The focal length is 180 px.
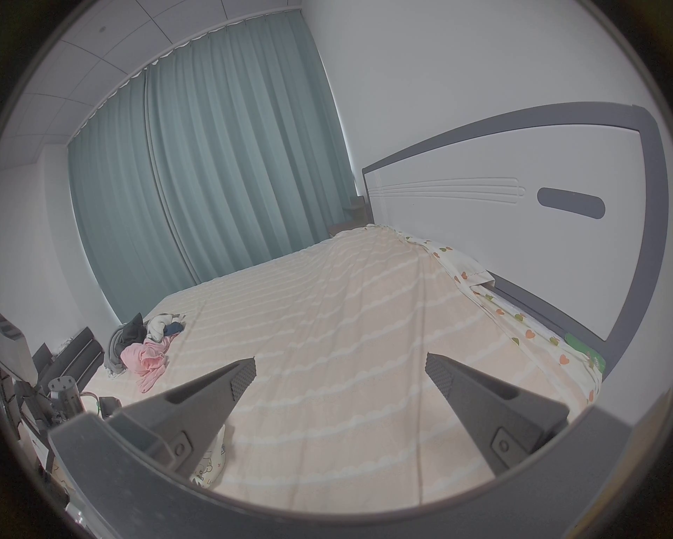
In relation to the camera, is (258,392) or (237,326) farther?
(237,326)

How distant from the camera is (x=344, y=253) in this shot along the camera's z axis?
76.3cm

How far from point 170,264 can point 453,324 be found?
219.0 centimetres

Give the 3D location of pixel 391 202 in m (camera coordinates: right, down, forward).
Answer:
(0.321, -0.387, 0.990)

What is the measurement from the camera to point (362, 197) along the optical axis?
4.628 ft

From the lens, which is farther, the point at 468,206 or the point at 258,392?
the point at 468,206

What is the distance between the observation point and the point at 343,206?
1.693 metres

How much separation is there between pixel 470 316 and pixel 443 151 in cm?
52.0

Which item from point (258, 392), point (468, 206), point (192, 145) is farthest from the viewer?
point (192, 145)

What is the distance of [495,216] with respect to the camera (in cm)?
38.2

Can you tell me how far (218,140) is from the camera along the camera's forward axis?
1.178 m

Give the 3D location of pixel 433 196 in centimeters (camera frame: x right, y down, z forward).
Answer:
(37.7, -28.1, 62.5)

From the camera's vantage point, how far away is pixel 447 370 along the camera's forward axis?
0.239ft

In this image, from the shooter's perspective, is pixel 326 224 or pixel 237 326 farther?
pixel 326 224

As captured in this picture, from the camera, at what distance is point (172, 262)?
1410 millimetres

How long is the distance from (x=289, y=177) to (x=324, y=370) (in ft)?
4.965

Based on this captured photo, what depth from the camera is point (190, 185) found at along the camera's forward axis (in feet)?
4.055

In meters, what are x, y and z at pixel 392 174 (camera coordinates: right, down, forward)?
(0.299, -0.500, 0.871)

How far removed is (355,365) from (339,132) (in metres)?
1.744

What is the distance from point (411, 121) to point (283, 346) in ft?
3.033

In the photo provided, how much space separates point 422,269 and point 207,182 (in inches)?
69.19

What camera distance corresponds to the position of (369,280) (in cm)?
51.4

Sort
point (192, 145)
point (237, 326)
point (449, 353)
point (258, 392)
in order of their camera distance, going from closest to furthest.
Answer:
point (449, 353), point (258, 392), point (237, 326), point (192, 145)
